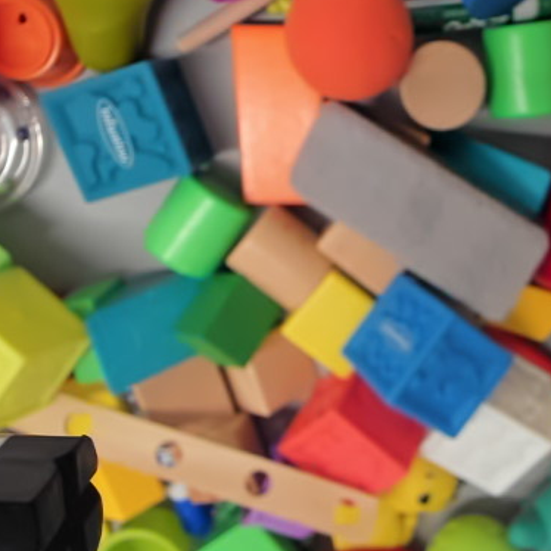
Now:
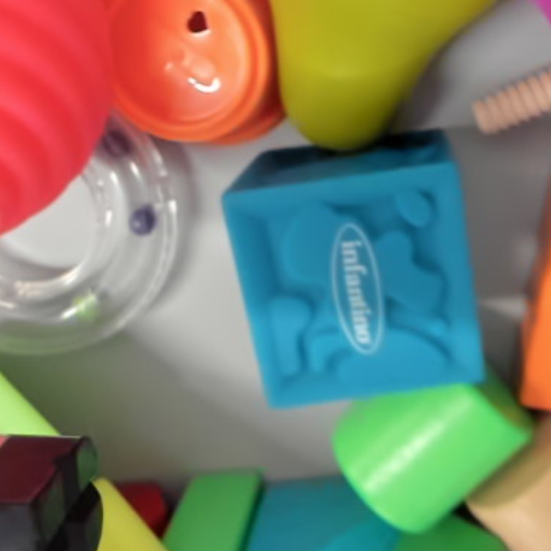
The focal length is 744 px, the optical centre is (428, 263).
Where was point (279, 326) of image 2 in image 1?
[81, 159]
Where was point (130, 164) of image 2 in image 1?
[10, 104]
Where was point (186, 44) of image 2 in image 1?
[19, 30]
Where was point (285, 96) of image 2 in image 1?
[75, 48]
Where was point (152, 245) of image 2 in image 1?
[30, 149]
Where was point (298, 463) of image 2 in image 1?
[140, 268]
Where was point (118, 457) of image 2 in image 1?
[37, 279]
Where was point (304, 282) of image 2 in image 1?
[87, 134]
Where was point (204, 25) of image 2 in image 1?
[25, 19]
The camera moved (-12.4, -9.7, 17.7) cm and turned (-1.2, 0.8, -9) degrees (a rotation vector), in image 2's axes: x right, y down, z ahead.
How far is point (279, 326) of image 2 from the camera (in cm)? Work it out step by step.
Same point in image 1: (81, 159)
Lens distortion: small
Corrected for the turn = (81, 159) rotated by (1.2, -0.8, 9) degrees = (89, 88)
Shift in y = 88 - 326 = -238 px
Pixels from centre = 88 - 263 = -175 px
Depth = (focal length · move down - pixels from centre · move ahead) / shift = (744 · (-9.7) - (-175) · 17.7) / (-238) = (-7216.8 - (-3097.5)) / (-238) = -4119.3 / (-238) = 17.3 cm
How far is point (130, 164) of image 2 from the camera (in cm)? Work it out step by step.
Same point in image 1: (10, 104)
Lens distortion: small
Corrected for the turn = (10, 104) rotated by (1.2, -0.8, 9) degrees = (26, 21)
Shift in y = 21 - 164 = -143 px
Pixels from centre = 21 - 263 = -242 px
Depth = (focal length · move down - pixels from centre · move ahead) / shift = (744 · (-9.7) - (-242) · 17.7) / (-143) = (-7216.8 - (-4283.4)) / (-143) = -2933.4 / (-143) = 20.5 cm
